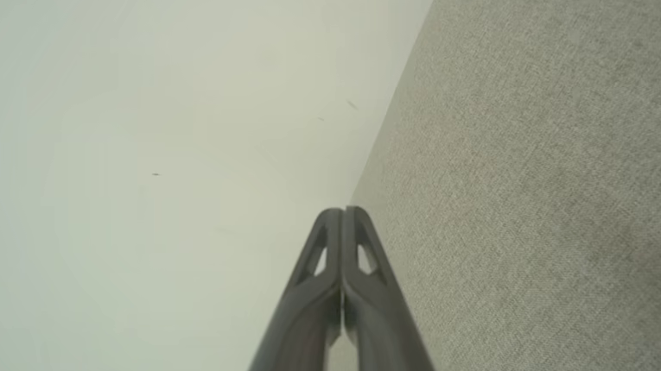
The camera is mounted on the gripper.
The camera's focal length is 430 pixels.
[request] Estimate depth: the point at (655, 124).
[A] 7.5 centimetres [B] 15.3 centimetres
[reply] B
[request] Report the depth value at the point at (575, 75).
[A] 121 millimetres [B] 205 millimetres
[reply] B
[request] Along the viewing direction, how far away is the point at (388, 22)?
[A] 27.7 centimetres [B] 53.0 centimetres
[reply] B
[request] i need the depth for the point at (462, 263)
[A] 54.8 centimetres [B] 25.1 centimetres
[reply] B
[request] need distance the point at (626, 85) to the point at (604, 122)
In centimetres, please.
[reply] 1.7 centimetres
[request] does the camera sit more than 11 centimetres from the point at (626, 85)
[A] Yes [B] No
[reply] A
